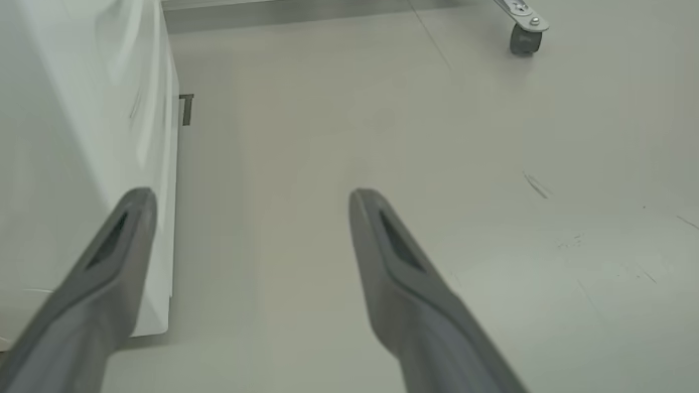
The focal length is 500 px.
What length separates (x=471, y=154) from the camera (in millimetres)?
710

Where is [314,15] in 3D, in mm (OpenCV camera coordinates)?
(-69, -348, 958)

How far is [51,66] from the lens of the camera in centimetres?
23.8

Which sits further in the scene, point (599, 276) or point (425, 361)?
point (599, 276)

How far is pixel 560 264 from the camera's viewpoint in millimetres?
594

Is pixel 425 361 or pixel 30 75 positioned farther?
pixel 30 75

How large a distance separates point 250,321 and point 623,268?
1.313 feet

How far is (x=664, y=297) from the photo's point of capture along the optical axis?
0.58 m

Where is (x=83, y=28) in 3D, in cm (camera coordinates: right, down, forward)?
(-17.4, -11.2, 29.7)

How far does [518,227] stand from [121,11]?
491mm

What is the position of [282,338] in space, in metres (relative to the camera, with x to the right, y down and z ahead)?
(-0.068, 0.141, 0.496)

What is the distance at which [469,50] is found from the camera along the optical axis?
890 millimetres

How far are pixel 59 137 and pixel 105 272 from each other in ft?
0.77

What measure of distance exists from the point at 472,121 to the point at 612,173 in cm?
18.0

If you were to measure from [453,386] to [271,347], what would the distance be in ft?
1.44

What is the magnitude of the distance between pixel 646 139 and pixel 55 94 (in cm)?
74.4

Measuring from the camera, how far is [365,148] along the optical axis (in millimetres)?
705

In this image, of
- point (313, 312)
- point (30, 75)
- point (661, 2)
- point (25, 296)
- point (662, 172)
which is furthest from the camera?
point (661, 2)

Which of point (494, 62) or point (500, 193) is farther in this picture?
point (494, 62)

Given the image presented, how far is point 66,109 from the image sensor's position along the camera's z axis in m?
0.26

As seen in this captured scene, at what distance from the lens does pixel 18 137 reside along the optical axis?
258 mm

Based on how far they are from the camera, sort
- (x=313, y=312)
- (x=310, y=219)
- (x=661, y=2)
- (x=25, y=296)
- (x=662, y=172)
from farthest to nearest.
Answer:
(x=661, y=2)
(x=662, y=172)
(x=310, y=219)
(x=313, y=312)
(x=25, y=296)

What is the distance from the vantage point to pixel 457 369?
78mm
